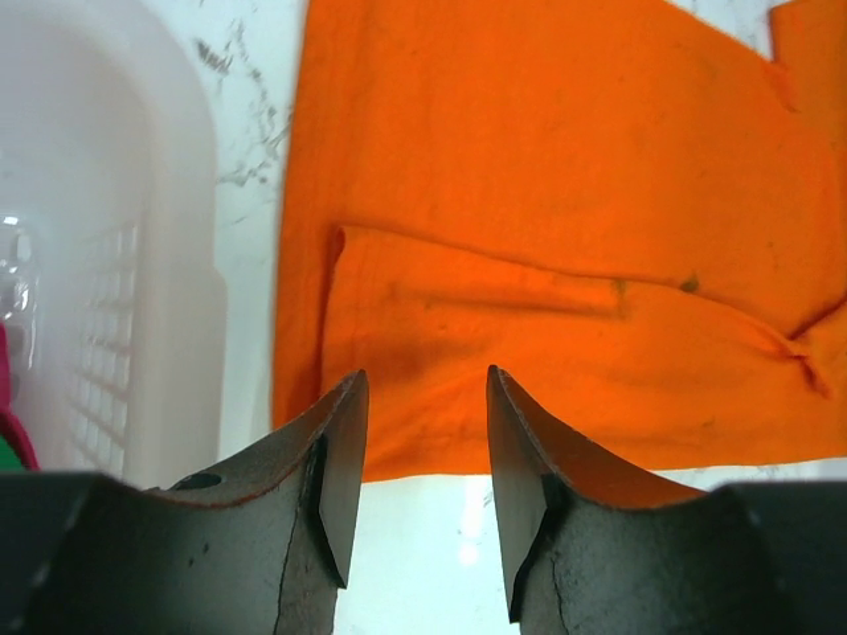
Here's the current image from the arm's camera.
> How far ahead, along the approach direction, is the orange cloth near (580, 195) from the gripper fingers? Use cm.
Approximately 17 centimetres.
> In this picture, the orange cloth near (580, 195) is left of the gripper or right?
Right, I think.
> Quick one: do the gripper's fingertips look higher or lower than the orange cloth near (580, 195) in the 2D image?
In the 2D image, the gripper's fingertips appear lower than the orange cloth near (580, 195).
